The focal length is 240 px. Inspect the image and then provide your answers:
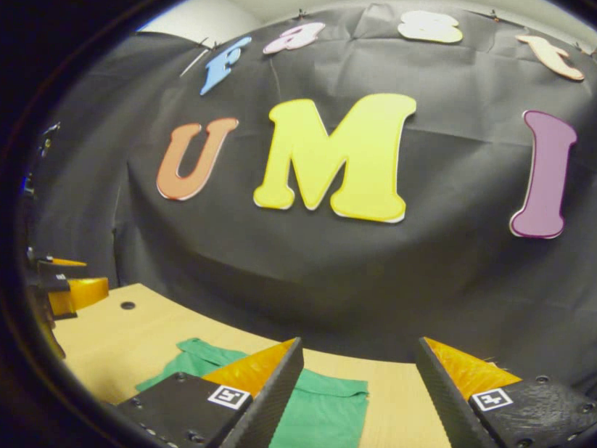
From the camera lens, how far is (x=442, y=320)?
36.7 cm

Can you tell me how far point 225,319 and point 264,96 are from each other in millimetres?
724

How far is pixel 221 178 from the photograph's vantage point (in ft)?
1.964

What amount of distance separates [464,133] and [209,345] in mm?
756

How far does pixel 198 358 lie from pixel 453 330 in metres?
0.554

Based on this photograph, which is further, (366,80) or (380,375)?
(366,80)

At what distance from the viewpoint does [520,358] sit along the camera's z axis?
0.251m

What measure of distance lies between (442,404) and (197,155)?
0.793 metres

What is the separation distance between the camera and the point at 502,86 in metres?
0.290

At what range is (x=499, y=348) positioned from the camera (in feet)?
0.975

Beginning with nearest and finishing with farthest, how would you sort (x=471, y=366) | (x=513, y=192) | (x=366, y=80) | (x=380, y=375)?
(x=471, y=366)
(x=513, y=192)
(x=380, y=375)
(x=366, y=80)

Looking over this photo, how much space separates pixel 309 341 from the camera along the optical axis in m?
0.498

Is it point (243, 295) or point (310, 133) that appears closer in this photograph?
point (310, 133)

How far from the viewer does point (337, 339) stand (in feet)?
1.527

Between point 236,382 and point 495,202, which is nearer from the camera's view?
point 236,382

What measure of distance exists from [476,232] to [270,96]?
25.51 inches

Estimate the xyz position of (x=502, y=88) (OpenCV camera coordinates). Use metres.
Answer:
(0.429, -0.394, 0.291)

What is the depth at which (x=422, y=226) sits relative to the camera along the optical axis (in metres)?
0.372

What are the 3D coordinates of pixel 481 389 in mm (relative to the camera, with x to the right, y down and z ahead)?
(70, 81, 50)

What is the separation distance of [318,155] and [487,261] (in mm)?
421

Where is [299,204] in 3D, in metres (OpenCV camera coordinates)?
(0.000, -0.046, 0.486)

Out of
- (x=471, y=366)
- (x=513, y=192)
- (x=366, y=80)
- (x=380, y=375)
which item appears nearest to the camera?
(x=471, y=366)

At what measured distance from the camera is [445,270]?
36.0 centimetres
